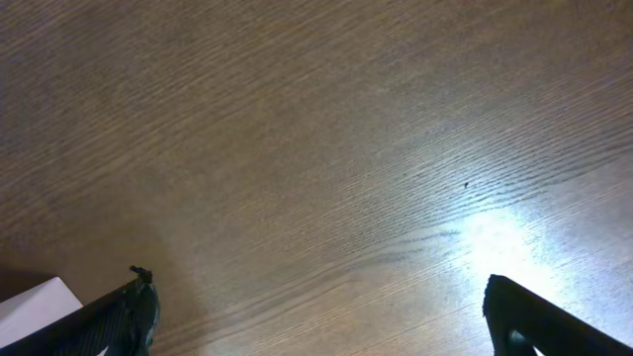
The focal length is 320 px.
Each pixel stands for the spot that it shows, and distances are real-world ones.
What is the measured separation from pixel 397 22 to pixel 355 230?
15.8 centimetres

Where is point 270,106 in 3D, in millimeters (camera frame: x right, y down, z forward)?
(-31, -51, 232)

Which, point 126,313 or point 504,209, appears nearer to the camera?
point 126,313

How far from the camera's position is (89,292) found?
271 mm

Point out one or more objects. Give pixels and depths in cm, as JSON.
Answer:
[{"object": "container", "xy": [36, 303], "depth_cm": 24.4}]

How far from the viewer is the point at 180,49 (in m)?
0.219

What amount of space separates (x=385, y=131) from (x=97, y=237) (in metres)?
0.243

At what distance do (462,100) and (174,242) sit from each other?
0.249 m

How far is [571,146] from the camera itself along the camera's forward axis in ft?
0.815

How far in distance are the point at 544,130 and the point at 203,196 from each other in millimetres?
268

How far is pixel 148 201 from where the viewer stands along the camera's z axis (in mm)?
249

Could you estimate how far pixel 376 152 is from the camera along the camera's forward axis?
244mm

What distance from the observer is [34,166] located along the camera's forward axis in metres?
0.238

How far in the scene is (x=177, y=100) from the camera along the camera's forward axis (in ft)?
0.749

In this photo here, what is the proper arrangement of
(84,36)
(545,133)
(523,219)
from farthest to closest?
(523,219) > (545,133) > (84,36)

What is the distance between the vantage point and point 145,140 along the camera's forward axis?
236 millimetres

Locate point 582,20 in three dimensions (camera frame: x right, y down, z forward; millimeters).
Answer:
(188, -109, 222)

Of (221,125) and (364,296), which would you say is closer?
(221,125)
